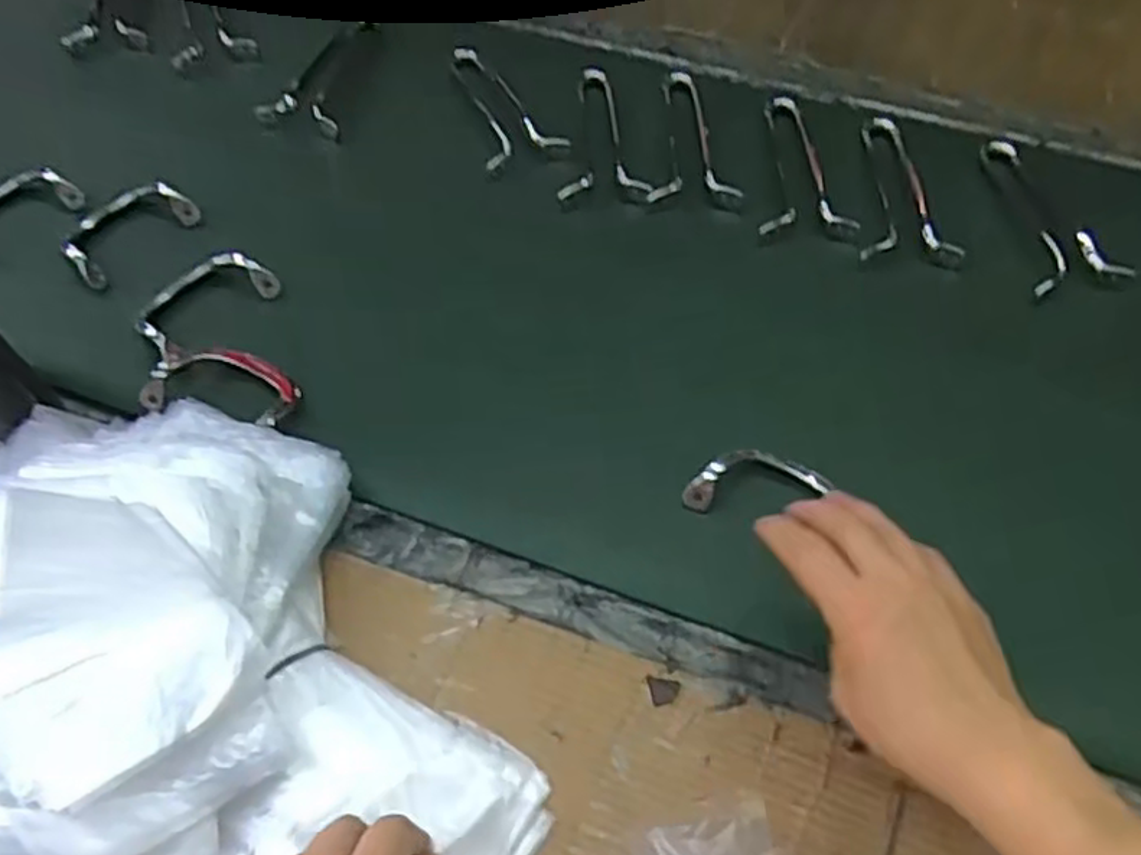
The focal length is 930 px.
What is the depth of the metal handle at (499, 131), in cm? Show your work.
Edge pixels: (457, 46), (501, 172)
True span ≈ 10.9 cm
Apparent span = √((501 - 457)² + (172 - 46)²) = 133 px
Distance from the camera = focal length · true span / apparent span = 930 · 10.9 / 133 = 76.2 cm
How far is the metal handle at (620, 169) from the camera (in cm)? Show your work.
Edge pixels: (589, 66), (589, 191)
True span ≈ 10.0 cm
Apparent span = 191 - 66 = 125 px
Distance from the camera = focal length · true span / apparent span = 930 · 10.0 / 125 = 74.4 cm
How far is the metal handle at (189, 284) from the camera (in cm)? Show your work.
Edge pixels: (142, 337), (265, 266)
True span ≈ 9.9 cm
Apparent span = √((265 - 142)² + (337 - 266)²) = 142 px
Distance from the camera = focal length · true span / apparent span = 930 · 9.9 / 142 = 64.8 cm
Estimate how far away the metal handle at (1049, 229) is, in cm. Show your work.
Edge pixels: (982, 145), (1114, 283)
True span ≈ 14.2 cm
Apparent span = √((1114 - 982)² + (283 - 145)²) = 191 px
Distance from the camera = focal length · true span / apparent span = 930 · 14.2 / 191 = 69.1 cm
